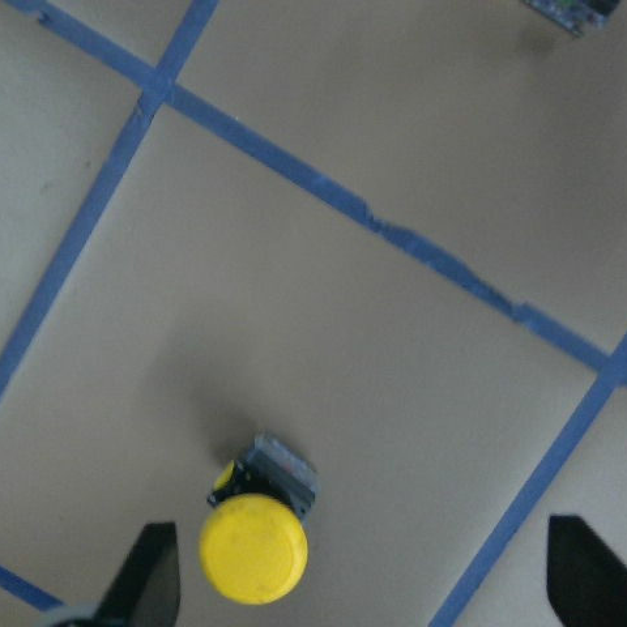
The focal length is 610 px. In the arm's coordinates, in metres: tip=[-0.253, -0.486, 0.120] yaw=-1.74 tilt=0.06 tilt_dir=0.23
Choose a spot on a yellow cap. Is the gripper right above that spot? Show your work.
Yellow cap: pixel (254, 542)
Spot straight below the gripper: (346, 423)
Gap right in the image: about -0.036 m
Gap up in the image: about -0.028 m
Image right, in the arm's axes = (cos(yaw), sin(yaw)) = (cos(-1.74), sin(-1.74)) = (-0.168, -0.986)
Image up, in the arm's axes = (-sin(yaw), cos(yaw)) = (0.986, -0.168)
Move = gap right * image right + gap up * image up = -0.036 * (-0.168, -0.986) + (-0.028) * (0.986, -0.168) = (-0.022, 0.040) m
New position = tip + move = (-0.253, -0.486) + (-0.022, 0.040) = (-0.275, -0.446) m
Length of the move = sqrt((-0.022)^2 + 0.040^2) = 0.046 m
Lined up (within 0.02 m)? 0.046 >= 0.02, so no
